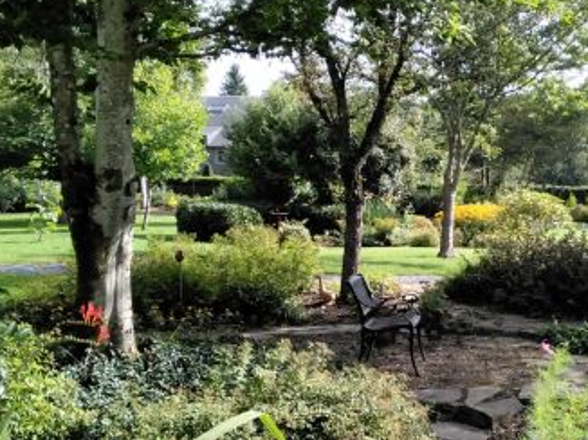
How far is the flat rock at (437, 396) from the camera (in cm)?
612.1
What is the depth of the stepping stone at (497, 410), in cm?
573.8
